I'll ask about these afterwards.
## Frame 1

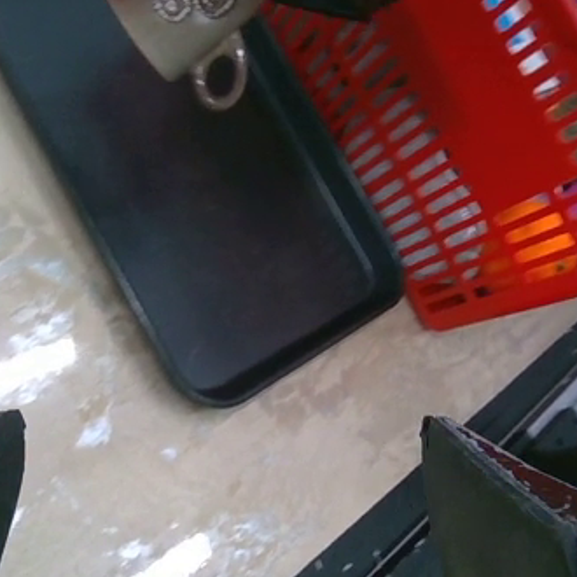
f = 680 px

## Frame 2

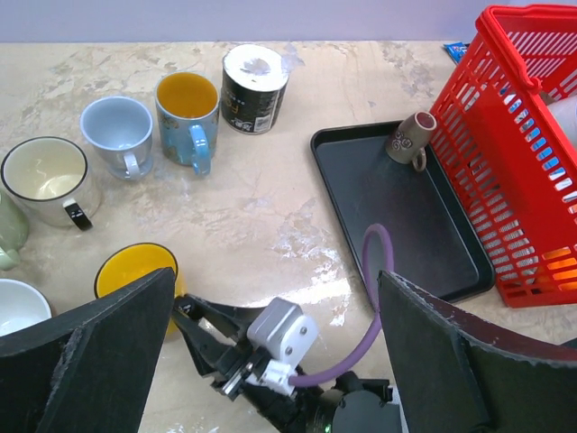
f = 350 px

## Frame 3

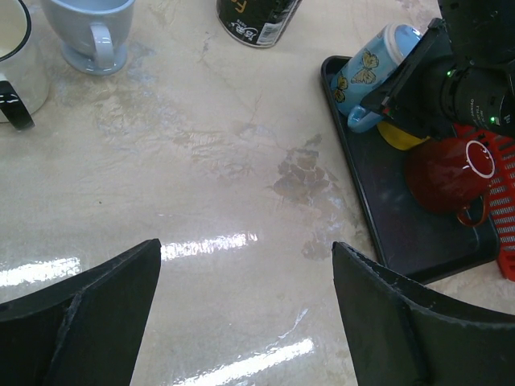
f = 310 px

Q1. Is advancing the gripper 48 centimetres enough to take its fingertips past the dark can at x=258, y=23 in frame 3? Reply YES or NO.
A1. YES

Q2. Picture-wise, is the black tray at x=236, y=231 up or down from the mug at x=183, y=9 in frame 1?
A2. down

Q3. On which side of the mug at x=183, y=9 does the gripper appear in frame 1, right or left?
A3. right

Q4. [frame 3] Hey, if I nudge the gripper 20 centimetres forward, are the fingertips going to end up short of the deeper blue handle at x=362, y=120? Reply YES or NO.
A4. YES

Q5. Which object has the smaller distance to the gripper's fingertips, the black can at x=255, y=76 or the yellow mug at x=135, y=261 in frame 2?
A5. the yellow mug

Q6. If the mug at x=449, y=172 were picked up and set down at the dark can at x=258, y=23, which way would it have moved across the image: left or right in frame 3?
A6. left

